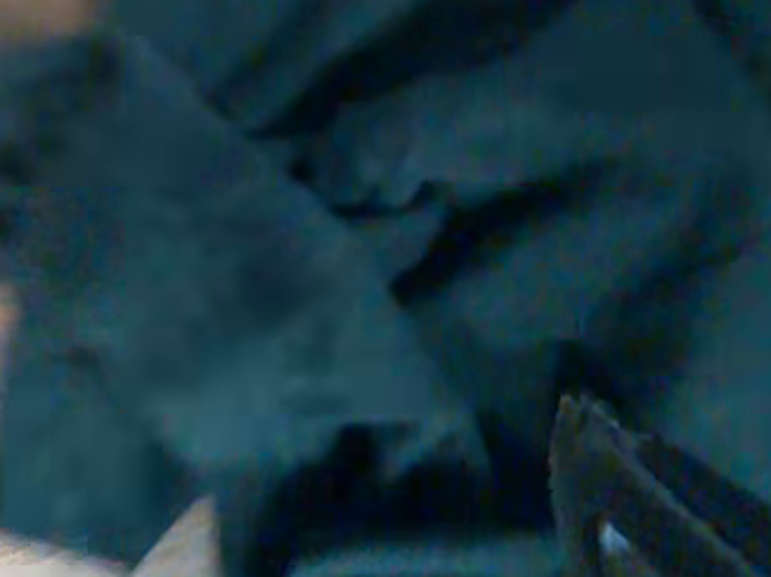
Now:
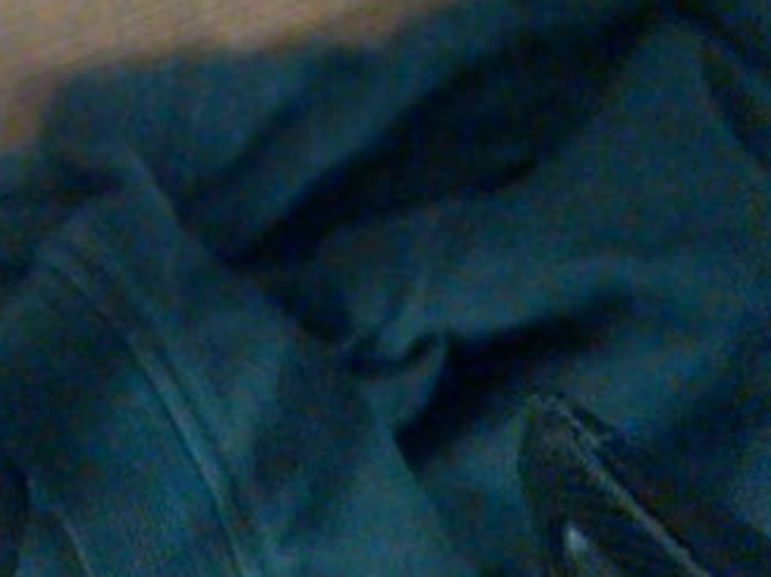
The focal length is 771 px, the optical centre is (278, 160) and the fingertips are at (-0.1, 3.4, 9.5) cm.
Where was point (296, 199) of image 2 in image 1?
[313, 76]
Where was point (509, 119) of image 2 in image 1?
[507, 6]
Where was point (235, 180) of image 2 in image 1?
[264, 55]
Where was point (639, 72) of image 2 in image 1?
out of view
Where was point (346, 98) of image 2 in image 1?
out of view
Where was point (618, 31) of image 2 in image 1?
out of view
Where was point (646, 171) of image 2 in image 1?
[623, 53]
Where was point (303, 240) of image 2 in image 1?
[317, 112]
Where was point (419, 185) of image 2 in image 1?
[425, 63]
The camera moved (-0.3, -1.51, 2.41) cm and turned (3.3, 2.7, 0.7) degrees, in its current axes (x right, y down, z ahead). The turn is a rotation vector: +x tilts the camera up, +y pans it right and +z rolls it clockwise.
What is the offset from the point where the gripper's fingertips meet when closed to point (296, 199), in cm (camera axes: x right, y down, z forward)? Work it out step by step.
Same point in image 1: (313, 76)
Lens distortion: small
Without the rotation = (313, 76) rotated by (-3.3, -2.7, -0.7) degrees = (276, 121)
Parallax in y = 121 − 199 = -78 px
Pixels from centre = 121 − 160 = -39 px
Depth = (focal length × move down − pixels from centre × move ahead) ÷ parallax = (771 × (-1.51) − (-39) × 2.41) ÷ (-78) = (-1164.21 − (-93.99)) ÷ (-78) = -1070.22 ÷ (-78) = 13.7 cm
Right of the camera = (x − centre x) × depth ÷ focal length = (296 − 278) × 13.7 ÷ 771 = 0.3 cm
Down from the camera = (y − centre y) × depth ÷ focal length = (199 − 160) × 13.7 ÷ 771 = 0.7 cm
Offset = (right, down, depth) − fingertips = (0.3, 0.7, 13.7) − (-0.1, 3.4, 9.5) = (0.4, -2.7, 4.2) cm
Is that point where the fingertips would close? no
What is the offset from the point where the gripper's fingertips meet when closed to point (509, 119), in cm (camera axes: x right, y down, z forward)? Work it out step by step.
Same point in image 1: (507, 6)
Lens distortion: small
Without the rotation = (507, 6) rotated by (-3.3, -2.7, -0.7) degrees = (464, 51)
Parallax in y = 51 − 119 = -68 px
Pixels from centre = 51 − 160 = -109 px
Depth = (focal length × move down − pixels from centre × move ahead) ÷ parallax = (771 × (-1.51) − (-109) × 2.41) ÷ (-68) = (-1164.21 − (-262.69)) ÷ (-68) = -901.52 ÷ (-68) = 13.3 cm
Right of the camera = (x − centre x) × depth ÷ focal length = (509 − 278) × 13.3 ÷ 771 = 4.0 cm
Down from the camera = (y − centre y) × depth ÷ focal length = (119 − 160) × 13.3 ÷ 771 = -0.7 cm
Offset = (right, down, depth) − fingertips = (4.0, -0.7, 13.3) − (-0.1, 3.4, 9.5) = (4.1, -4.1, 3.8) cm
Is that point where the fingertips would close? no
